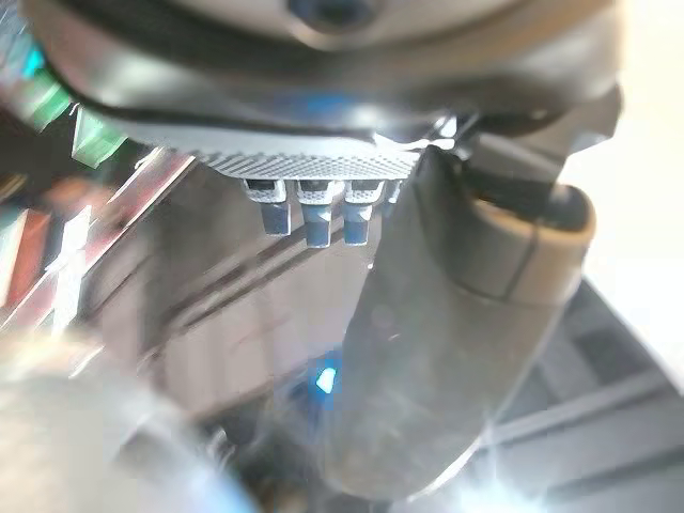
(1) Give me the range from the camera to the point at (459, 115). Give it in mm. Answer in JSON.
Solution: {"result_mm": 53}
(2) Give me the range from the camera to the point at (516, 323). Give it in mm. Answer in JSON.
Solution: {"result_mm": 64}
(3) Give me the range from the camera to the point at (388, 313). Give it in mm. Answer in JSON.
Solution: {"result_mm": 82}
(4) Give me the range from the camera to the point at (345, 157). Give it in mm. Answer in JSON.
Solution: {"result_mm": 77}
